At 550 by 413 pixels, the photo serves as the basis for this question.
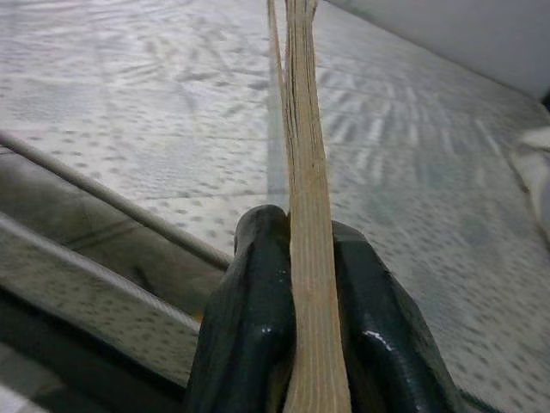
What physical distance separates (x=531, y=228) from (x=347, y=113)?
1.145ft

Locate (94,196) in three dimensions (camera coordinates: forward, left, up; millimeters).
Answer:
(315, 166, 8)

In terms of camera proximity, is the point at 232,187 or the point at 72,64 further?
the point at 72,64

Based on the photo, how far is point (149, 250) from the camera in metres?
0.310

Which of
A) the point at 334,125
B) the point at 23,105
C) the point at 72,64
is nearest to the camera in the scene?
the point at 23,105

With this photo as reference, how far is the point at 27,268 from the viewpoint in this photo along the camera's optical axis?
369mm

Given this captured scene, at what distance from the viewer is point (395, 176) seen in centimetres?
51.3

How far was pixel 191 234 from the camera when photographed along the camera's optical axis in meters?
0.314

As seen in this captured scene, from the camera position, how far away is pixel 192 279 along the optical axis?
0.309 meters

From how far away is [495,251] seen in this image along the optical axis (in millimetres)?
460

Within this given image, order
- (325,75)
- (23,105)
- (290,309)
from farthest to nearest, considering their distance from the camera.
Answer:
(325,75) → (23,105) → (290,309)

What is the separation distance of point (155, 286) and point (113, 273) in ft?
0.143

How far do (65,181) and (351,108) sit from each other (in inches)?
19.16

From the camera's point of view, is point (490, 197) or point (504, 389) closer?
point (504, 389)

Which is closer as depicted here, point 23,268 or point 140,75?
point 23,268

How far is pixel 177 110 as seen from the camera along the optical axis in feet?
1.467

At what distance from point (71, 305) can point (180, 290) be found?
0.527 feet

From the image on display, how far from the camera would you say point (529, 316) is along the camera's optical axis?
1.265 feet

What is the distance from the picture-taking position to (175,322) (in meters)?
0.329

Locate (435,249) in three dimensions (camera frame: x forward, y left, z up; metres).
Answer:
(0.416, -0.189, -0.053)

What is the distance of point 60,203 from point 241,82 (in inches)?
13.74

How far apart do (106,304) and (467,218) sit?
475mm

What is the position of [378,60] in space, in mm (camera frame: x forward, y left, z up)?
(959, -280, 401)
